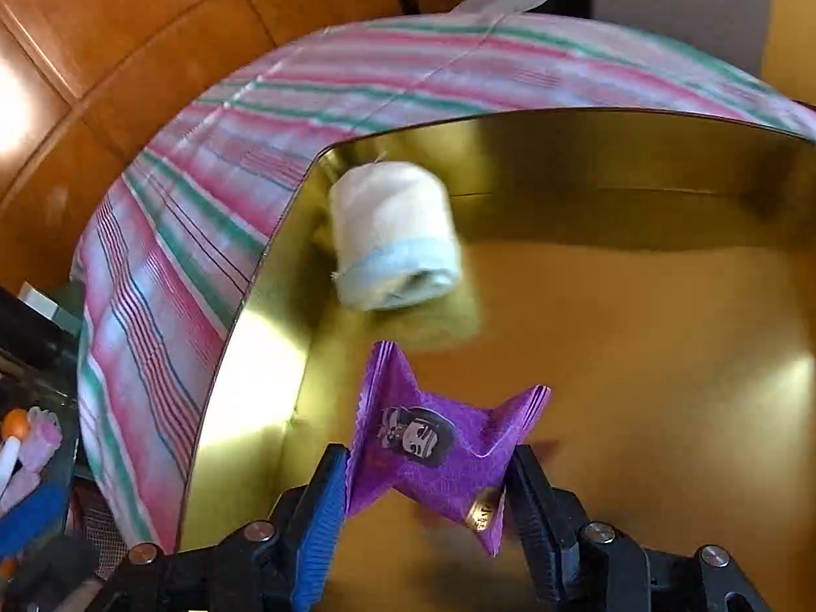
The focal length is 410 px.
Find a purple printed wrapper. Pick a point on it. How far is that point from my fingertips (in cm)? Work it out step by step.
Where the fingertips would meet: at (430, 458), depth: about 12.9 cm
Purple printed wrapper: at (420, 444), depth: about 10.9 cm
Ahead = object depth - fingertip depth = 10.9 - 12.9 = -2.0 cm
Right of the fingertips: about -0.3 cm
Down from the fingertips: about -1.0 cm
Total distance = sqrt(ahead^2 + right^2 + down^2) = sqrt((-2.0)^2 + (-0.3)^2 + (-1.0)^2) = 2.3 cm
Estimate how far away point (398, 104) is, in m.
0.291
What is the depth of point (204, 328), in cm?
23.8
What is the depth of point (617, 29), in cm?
25.5
